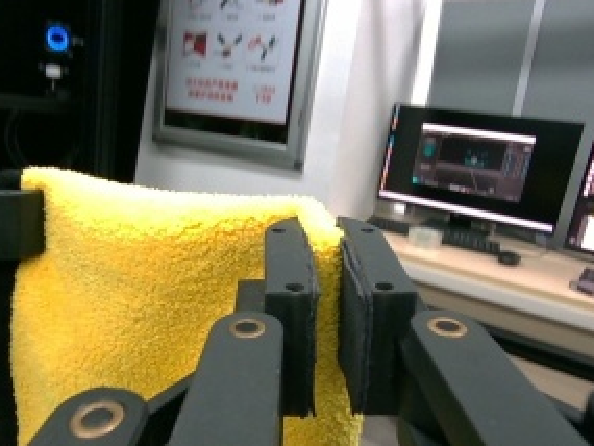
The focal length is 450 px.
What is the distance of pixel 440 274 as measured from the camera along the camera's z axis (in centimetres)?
122.2

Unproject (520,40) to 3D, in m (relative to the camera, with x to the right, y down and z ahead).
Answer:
(0.791, -0.649, 1.642)

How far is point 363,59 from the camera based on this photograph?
53.91 inches

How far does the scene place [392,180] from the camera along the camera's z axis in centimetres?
171.8

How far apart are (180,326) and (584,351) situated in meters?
1.222

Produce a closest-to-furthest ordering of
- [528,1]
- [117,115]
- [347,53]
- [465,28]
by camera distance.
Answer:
[347,53] → [117,115] → [528,1] → [465,28]

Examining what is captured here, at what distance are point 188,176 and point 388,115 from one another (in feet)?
2.518

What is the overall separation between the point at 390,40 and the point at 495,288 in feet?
2.894

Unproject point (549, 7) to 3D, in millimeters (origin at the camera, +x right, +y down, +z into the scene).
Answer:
(856, -734, 1575)

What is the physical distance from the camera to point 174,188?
1660 mm

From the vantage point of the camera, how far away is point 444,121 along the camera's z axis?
5.263 feet

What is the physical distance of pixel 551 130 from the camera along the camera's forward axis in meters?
1.434

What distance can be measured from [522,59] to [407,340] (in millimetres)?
1857

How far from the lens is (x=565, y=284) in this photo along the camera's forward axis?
1.201 metres

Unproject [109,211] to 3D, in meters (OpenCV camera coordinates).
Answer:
(-0.059, -0.004, 0.138)

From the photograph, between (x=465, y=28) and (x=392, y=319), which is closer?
(x=392, y=319)

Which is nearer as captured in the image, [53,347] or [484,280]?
[53,347]

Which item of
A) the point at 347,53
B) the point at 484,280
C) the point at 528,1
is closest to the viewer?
the point at 484,280

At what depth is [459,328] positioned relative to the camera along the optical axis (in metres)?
0.074

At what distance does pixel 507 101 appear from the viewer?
1692 mm

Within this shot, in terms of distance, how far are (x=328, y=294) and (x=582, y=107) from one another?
178.4cm

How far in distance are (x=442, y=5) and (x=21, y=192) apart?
1.949m

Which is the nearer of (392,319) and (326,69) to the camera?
(392,319)
